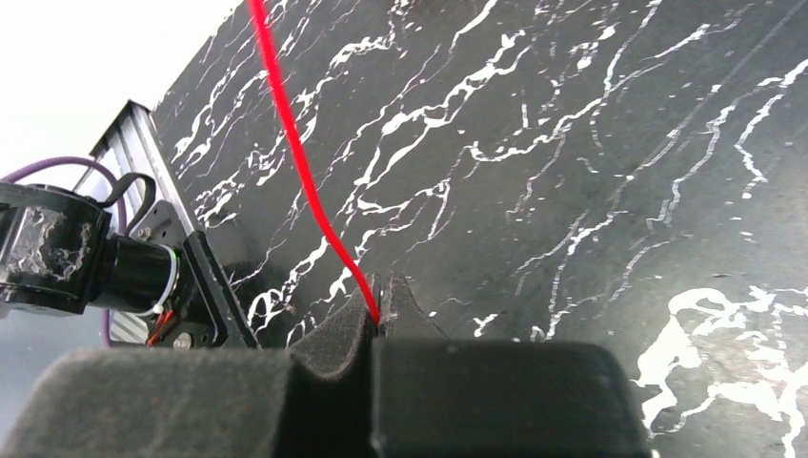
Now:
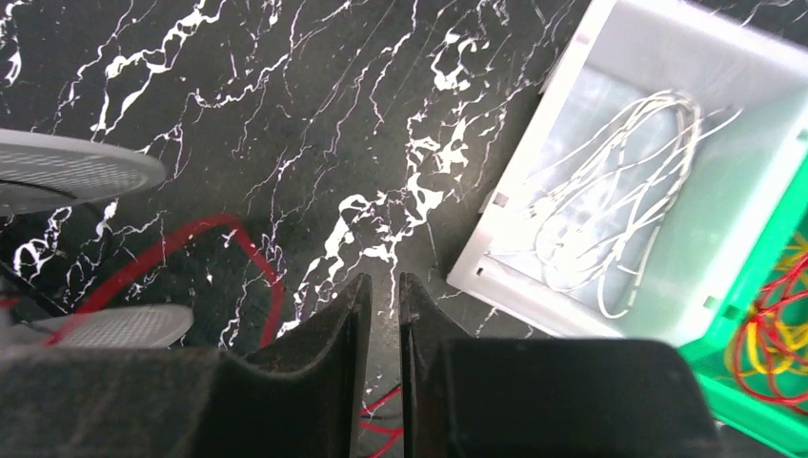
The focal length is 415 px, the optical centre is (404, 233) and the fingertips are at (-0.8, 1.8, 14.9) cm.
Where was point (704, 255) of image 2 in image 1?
out of view
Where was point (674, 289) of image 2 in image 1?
out of view
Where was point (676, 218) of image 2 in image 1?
out of view
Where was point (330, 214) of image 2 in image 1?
[653, 313]
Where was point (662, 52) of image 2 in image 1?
out of view
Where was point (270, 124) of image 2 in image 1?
[565, 181]
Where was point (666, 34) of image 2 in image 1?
out of view
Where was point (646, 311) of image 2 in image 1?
out of view
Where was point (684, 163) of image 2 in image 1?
out of view
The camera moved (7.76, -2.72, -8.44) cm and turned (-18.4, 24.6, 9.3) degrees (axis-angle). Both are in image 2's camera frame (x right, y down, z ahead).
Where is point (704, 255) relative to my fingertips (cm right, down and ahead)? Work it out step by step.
In image 1: out of view, so can't triangulate
Estimated depth ≈ 21.0 cm
Right of the camera ≈ 15.4 cm
Down from the camera ≈ 1.1 cm
Offset = (right, down, depth) - fingertips = (15.4, 1.1, 21.0) - (-0.8, 1.8, 14.9) = (16.2, -0.7, 6.1) cm
Would the fingertips close on that exact spot? no
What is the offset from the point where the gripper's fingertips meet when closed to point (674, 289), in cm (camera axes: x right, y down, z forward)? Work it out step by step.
In image 1: out of view, so can't triangulate
Estimated depth ≈ 22.1 cm
Right of the camera = (x - centre x) × depth / focal length = (674 - 404) × 22.1 / 415 = 14.4 cm
Down from the camera = (y - centre y) × depth / focal length = (289 - 233) × 22.1 / 415 = 3.0 cm
Offset = (right, down, depth) - fingertips = (14.4, 3.0, 22.1) - (-0.8, 1.8, 14.9) = (15.2, 1.2, 7.2) cm
Would the fingertips close on that exact spot? no
